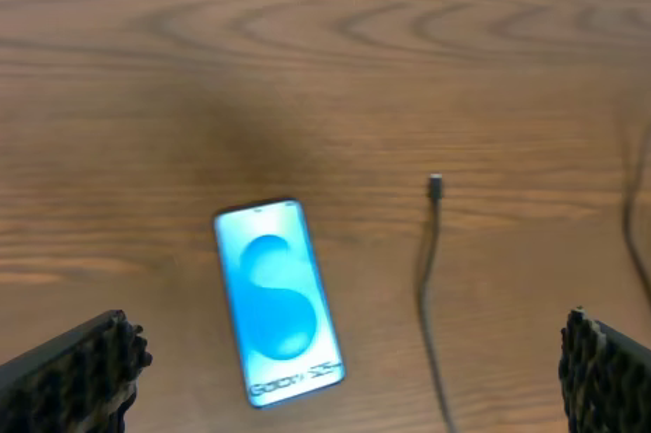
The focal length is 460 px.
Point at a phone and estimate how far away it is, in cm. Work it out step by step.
Position in the image: (291, 362)
Edge pixels: (249, 204), (299, 394)
Size in pixels = √((299 - 249)² + (394 - 204)²) = 196 px
Real size ≈ 15.7 cm
Distance from the camera = focal length · real size / size in pixels = 460 · 15.7 / 196 = 36.8 cm
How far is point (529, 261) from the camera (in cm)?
43.9
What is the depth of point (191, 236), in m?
0.381
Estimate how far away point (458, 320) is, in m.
0.400
